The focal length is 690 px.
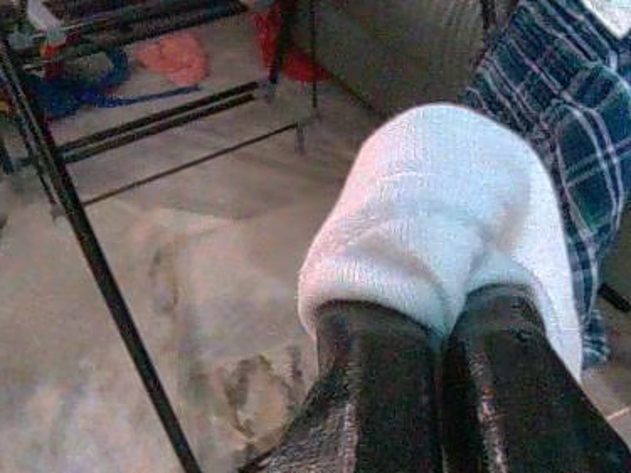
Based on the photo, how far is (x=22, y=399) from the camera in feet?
3.012

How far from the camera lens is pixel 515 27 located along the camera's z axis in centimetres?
29.4

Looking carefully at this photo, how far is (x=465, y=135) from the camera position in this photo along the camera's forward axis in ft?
0.365

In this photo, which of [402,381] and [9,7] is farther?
[9,7]

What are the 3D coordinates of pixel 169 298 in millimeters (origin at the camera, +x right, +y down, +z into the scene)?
(-213, 93, 1031)

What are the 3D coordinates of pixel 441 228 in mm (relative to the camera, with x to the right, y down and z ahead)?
(16, -1, 86)

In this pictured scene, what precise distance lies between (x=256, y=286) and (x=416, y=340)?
974mm

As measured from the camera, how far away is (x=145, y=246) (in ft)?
3.660

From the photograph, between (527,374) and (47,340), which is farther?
(47,340)

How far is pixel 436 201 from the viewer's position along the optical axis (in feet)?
0.303

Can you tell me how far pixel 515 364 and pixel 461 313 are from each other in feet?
0.044

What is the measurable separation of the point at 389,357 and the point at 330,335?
0.010m

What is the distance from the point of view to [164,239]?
112.4 cm

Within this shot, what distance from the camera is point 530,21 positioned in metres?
0.286

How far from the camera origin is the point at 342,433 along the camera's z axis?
6.2 cm

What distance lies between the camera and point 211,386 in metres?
0.912

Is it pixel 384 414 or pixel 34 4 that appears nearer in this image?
pixel 384 414

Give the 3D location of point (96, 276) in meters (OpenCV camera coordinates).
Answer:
(-0.208, 0.040, 0.677)

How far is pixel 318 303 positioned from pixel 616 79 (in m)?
0.225

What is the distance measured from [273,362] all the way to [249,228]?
27.8 cm

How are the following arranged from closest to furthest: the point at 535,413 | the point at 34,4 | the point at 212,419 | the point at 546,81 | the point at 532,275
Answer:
the point at 535,413
the point at 532,275
the point at 546,81
the point at 34,4
the point at 212,419

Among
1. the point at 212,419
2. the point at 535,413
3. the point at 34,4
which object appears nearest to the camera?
the point at 535,413
